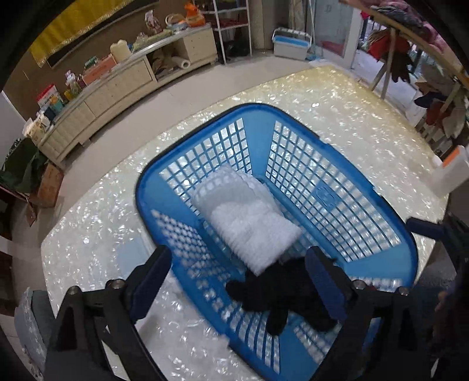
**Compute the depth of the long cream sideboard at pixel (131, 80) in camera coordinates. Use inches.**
around 37.4 in

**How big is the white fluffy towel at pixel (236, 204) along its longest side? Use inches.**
around 4.9 in

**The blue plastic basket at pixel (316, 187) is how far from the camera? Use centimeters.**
around 19.6 cm

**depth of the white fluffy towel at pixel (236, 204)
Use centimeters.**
around 20.7 cm

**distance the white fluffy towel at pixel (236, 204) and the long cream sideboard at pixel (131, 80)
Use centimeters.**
around 138.7 cm

